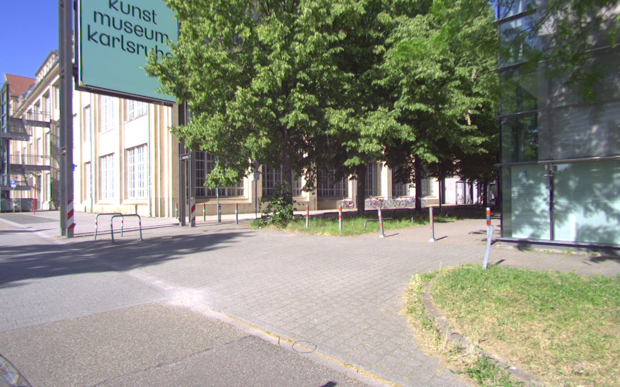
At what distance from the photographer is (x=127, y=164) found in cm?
2544

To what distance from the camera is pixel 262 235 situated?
499 inches

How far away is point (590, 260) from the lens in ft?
22.3

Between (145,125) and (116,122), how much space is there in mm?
4432

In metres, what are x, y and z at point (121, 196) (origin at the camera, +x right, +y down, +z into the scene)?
(-13.53, 0.18, 25.17)

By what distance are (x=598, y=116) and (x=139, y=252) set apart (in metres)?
10.9

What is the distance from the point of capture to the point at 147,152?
21.6 metres

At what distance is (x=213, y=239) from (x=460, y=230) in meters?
8.63

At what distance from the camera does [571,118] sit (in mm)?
7503

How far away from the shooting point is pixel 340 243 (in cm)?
1039

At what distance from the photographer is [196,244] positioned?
10893 mm

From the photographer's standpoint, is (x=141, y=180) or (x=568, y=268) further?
(x=141, y=180)

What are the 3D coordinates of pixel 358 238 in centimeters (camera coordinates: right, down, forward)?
(151, 137, 1142)

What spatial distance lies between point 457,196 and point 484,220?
2896 centimetres

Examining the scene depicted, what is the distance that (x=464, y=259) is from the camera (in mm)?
7293

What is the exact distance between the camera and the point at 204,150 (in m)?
11.5

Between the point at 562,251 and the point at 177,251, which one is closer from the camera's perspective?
the point at 562,251

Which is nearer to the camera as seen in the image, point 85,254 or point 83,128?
point 85,254

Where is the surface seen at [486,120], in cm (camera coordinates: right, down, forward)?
(908, -366, 1899)

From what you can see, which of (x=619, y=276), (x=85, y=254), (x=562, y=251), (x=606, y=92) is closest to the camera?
(x=619, y=276)

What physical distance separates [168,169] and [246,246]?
13207 millimetres

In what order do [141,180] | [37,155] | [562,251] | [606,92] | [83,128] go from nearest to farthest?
[606,92] → [562,251] → [141,180] → [83,128] → [37,155]

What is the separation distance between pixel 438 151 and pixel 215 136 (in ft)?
34.4
